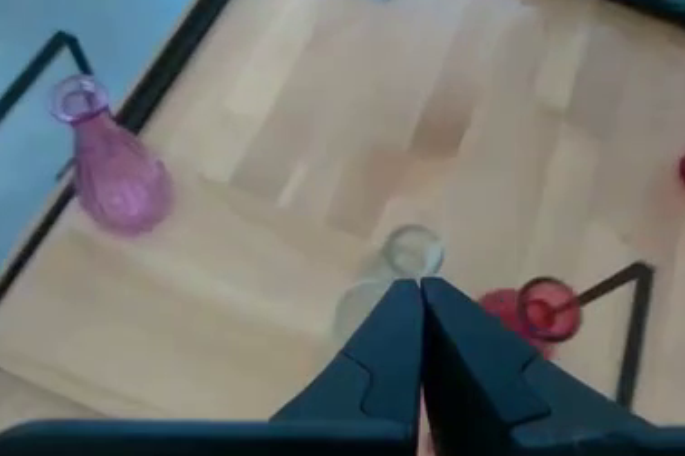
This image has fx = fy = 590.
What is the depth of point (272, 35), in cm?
62.3
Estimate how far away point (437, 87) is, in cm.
62.1
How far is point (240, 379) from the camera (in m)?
0.432
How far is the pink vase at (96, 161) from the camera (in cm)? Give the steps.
True span ≈ 5.3 cm
Edge pixels: (74, 179), (133, 134)
Apparent span = √((133 - 74)² + (179 - 134)²) = 74 px
Depth = focal length · true span / apparent span = 590 · 5.3 / 74 = 42.3 cm
